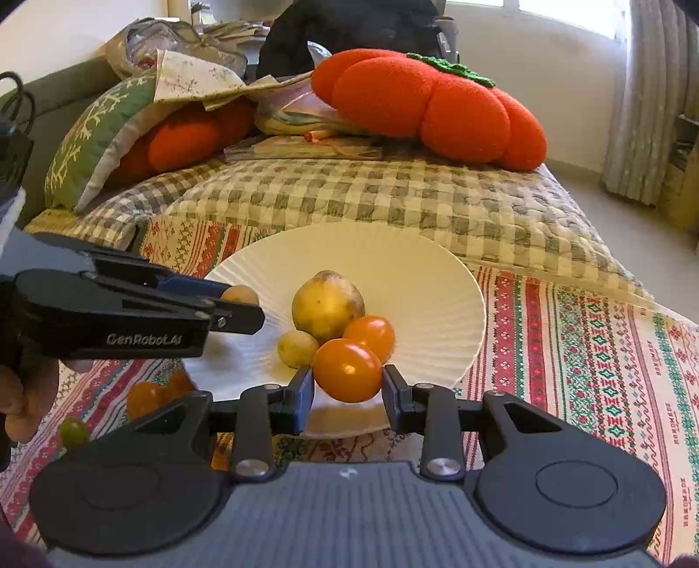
- How far is the spot at pixel (419, 303) from where the picture was taken? Reply in plain English.
- Around 23.9 centimeters.
- Give the pixel coordinates of an orange tomato-like fruit.
- (347, 370)
- Work out how far the spot at pixel (289, 415) is from the spot at pixel (240, 511). Reply in plain English.
- Straight line: 4.8 centimeters.
